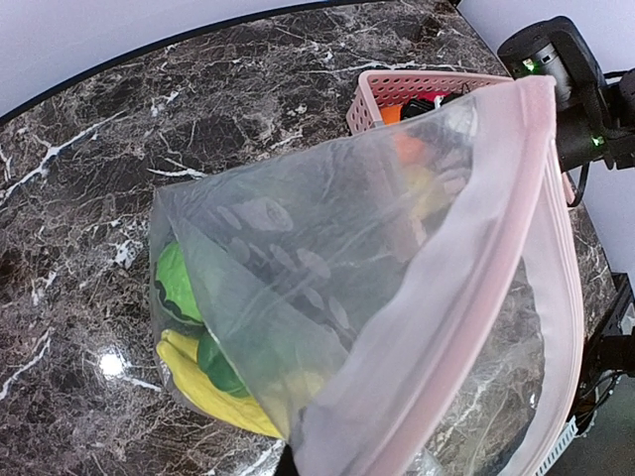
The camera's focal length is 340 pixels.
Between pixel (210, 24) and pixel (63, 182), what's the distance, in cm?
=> 29.7
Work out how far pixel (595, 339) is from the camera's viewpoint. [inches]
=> 17.2
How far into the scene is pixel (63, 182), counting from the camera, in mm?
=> 310
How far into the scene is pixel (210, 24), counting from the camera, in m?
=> 0.408
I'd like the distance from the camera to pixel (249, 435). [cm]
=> 30.2
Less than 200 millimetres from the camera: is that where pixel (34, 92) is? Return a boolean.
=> false
